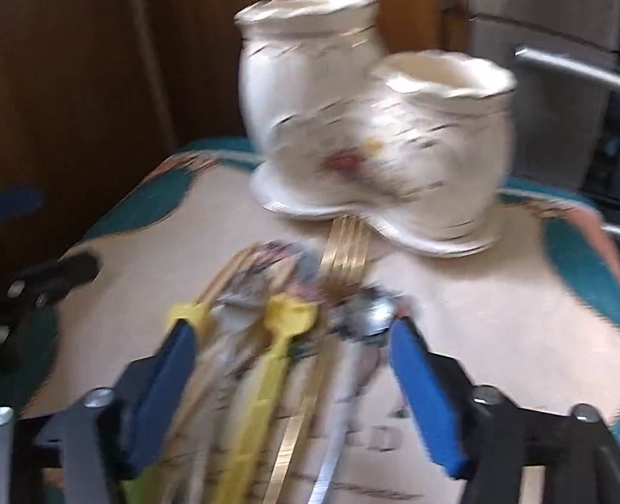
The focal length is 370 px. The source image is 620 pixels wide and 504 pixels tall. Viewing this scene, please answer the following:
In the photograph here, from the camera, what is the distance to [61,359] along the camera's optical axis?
7.29 inches

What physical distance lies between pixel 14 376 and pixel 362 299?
23.3cm

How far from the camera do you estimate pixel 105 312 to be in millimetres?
213

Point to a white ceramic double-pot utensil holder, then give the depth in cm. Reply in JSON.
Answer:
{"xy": [372, 120], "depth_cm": 18.7}

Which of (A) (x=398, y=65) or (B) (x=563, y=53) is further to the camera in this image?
(B) (x=563, y=53)

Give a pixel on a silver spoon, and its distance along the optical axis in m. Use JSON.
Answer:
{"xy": [354, 351], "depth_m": 0.191}

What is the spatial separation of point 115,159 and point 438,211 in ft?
1.552

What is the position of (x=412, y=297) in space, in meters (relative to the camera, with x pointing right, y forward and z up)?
(0.062, 0.213, -0.028)

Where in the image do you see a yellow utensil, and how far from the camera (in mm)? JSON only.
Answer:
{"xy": [259, 392], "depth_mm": 169}

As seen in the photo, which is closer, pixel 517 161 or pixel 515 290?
pixel 515 290

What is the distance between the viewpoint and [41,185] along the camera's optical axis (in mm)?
358

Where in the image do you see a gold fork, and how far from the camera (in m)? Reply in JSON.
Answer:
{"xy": [342, 244], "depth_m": 0.249}

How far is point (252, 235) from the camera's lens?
26.3 cm

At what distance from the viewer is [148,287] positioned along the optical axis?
0.229 meters

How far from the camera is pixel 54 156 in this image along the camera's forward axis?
0.369 m

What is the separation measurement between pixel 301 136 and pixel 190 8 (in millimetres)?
388

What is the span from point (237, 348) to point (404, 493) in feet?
0.383

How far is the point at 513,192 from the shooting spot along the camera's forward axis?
0.911 feet

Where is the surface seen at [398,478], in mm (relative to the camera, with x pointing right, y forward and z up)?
(41, 138, -102)

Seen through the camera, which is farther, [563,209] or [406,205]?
[563,209]

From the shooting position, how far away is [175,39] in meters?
0.457
